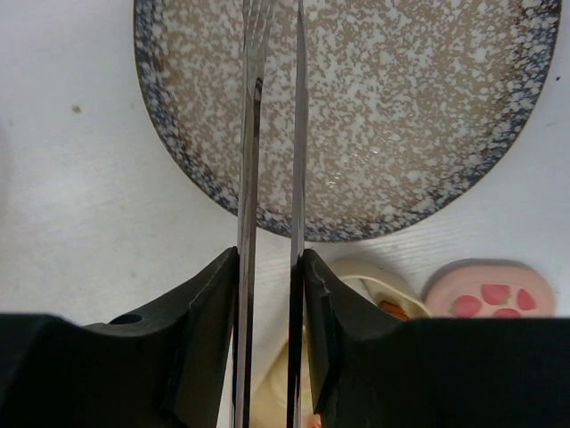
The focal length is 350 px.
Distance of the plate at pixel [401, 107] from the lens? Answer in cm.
24.4 cm.

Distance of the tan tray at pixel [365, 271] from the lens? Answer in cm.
25.1 cm.

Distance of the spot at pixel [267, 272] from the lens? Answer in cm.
28.7 cm.

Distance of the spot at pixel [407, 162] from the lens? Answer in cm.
25.3 cm.

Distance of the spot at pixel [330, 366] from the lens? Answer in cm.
6.5 cm.

